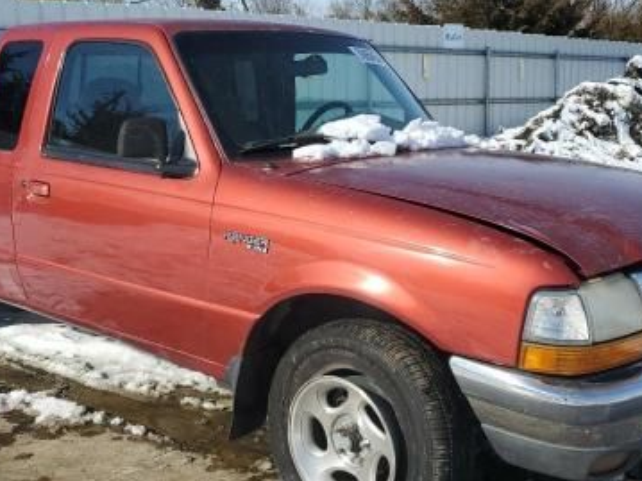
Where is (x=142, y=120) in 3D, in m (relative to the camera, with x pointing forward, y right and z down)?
(3.75, -0.73, -0.49)

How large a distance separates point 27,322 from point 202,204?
9.71 feet

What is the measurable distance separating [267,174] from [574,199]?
3.79 ft

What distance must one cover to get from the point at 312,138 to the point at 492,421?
158 centimetres

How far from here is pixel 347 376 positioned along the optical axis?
3309mm

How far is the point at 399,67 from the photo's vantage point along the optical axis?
18.7 meters

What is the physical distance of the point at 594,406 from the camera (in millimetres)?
2838

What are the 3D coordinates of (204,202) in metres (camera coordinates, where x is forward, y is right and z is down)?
(3.66, -0.46, -0.15)

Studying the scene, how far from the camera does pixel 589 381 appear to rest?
291 centimetres

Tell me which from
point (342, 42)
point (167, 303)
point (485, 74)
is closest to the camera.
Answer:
point (167, 303)

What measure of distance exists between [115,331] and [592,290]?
2271mm

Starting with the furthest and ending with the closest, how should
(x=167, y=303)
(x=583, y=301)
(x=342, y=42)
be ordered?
1. (x=342, y=42)
2. (x=167, y=303)
3. (x=583, y=301)

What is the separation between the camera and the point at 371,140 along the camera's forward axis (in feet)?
13.4

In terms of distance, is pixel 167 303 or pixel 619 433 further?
pixel 167 303

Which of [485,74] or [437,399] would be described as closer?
[437,399]

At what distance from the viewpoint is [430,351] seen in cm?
313

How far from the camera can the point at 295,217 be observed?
337 cm

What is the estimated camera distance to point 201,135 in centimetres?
376

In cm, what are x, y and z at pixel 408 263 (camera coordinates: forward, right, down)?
(306, 29, 8)

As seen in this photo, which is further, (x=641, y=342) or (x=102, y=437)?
(x=102, y=437)

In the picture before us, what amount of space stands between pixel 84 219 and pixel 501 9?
28.2 meters

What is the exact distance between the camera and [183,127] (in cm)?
383

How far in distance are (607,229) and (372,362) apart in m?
0.91
